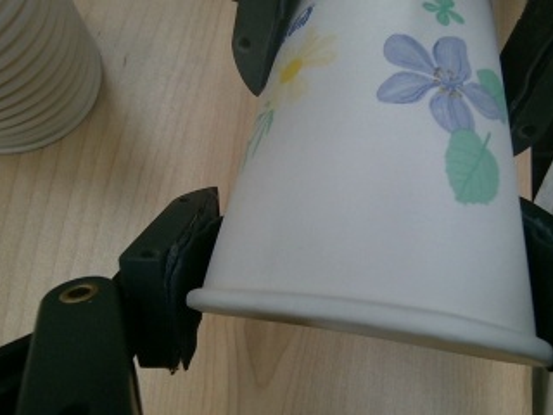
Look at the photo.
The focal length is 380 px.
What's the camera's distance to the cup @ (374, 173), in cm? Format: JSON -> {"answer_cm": 4.8}
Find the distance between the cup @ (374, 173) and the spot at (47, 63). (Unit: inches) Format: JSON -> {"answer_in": 5.1}
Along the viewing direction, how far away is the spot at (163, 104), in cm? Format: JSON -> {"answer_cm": 17.0}
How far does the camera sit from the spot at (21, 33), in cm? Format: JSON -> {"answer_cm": 11.6}
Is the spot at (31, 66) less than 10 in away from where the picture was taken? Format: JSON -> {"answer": true}
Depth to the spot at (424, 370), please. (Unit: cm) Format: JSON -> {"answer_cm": 16.0}
